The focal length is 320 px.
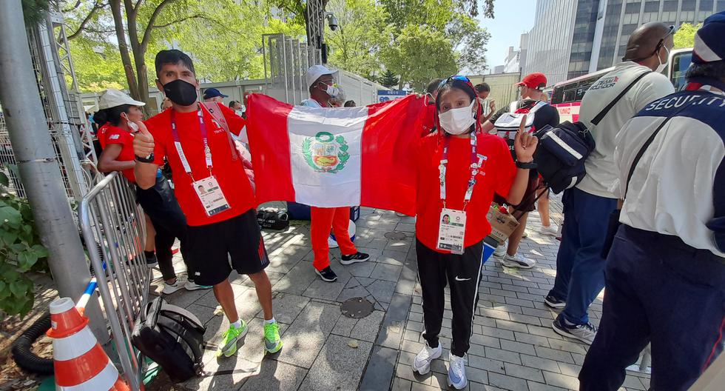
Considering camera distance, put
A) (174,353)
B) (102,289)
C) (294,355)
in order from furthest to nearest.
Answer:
(294,355), (174,353), (102,289)

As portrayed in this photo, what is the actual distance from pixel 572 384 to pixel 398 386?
1.29m

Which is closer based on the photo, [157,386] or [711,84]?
[711,84]

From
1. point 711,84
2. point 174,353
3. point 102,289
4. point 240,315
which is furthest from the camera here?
point 240,315

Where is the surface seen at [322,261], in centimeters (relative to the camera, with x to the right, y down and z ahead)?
(-47, 79, 377)

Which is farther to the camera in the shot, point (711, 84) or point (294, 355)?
point (294, 355)

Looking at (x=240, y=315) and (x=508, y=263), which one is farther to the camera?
(x=508, y=263)

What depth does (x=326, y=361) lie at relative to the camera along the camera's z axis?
2.55 m

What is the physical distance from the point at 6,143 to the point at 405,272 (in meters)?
6.95

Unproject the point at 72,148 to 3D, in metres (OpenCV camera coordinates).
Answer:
(-4.16, -0.67, 4.53)

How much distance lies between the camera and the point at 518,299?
341cm

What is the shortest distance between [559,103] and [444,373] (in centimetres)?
1757

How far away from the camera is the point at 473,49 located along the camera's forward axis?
37156 mm

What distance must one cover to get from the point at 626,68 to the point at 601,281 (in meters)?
1.72

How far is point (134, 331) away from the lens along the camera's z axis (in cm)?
209

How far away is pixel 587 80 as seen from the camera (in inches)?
518

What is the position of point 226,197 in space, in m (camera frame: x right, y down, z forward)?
(-0.99, 0.01, 2.30)

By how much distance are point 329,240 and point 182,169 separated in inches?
109

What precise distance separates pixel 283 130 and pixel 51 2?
5.88 feet

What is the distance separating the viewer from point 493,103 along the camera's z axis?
3986mm

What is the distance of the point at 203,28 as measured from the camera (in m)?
15.3

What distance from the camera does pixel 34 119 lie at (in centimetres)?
182

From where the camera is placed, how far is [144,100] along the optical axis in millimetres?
10266
